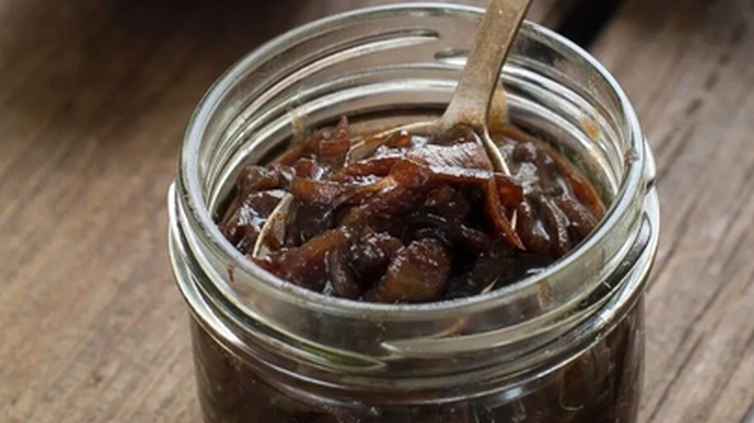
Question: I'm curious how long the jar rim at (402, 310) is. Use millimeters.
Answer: I'd put the jar rim at (402, 310) at 64mm.

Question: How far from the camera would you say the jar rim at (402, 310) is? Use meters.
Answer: I'd say 0.31m.

